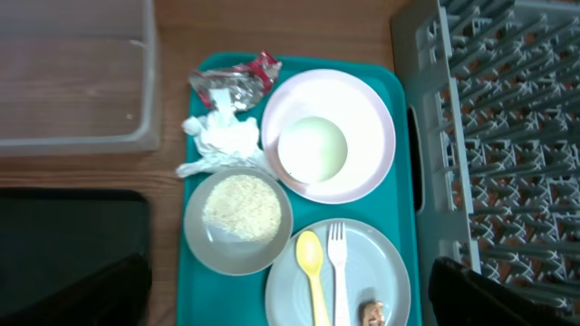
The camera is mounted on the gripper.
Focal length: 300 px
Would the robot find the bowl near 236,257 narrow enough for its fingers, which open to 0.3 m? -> yes
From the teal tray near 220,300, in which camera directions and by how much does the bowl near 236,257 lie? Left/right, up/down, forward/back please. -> right by 0.021 m, up by 0.053 m, back by 0.003 m
